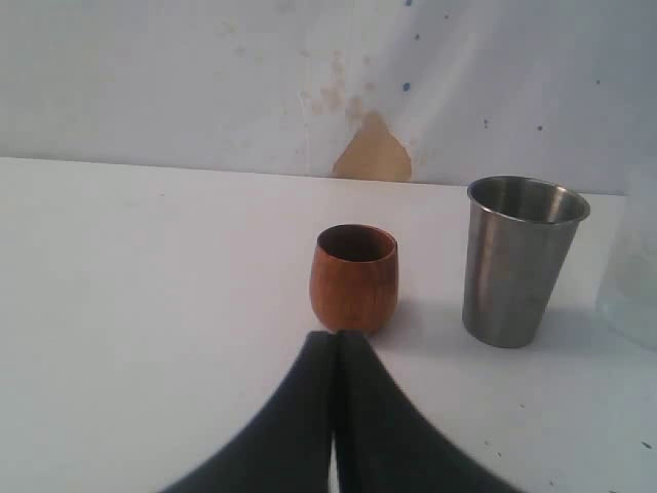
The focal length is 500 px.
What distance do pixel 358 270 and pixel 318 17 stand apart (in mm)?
380

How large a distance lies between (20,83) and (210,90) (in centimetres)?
25.9

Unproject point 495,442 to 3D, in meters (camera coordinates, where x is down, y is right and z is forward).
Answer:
(0.137, 0.106, 0.321)

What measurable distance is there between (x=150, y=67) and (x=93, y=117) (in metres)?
0.115

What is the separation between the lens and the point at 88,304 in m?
0.437

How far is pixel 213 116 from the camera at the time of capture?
69.1 cm

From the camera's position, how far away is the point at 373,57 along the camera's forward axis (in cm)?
63.8

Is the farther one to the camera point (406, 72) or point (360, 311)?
point (406, 72)

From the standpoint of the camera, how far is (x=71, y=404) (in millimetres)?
339

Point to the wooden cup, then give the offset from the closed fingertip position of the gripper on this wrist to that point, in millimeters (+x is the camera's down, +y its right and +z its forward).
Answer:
[354,277], offset (8, 19, 255)

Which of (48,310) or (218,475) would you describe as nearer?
(218,475)

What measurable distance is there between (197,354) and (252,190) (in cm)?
32.1

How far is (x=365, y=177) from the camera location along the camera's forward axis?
0.719 m

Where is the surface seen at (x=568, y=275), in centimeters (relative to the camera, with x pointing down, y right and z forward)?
(5.2, 24.2, 51.1)

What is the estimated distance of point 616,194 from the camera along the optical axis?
70.6cm

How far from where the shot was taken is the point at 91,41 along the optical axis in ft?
2.145

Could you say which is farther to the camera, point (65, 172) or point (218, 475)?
point (65, 172)

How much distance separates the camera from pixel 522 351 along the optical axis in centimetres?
40.1
